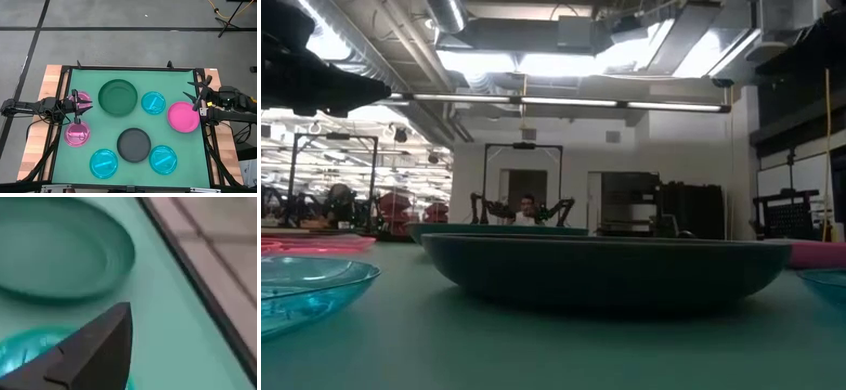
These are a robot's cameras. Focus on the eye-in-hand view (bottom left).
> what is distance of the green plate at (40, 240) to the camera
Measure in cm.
52.8 cm
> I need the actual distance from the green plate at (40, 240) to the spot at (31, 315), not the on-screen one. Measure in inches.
5.7 in
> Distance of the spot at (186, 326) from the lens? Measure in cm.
49.5 cm
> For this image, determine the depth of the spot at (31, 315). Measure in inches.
17.0 in
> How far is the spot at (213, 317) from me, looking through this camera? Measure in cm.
52.3 cm
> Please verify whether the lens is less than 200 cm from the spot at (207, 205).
no
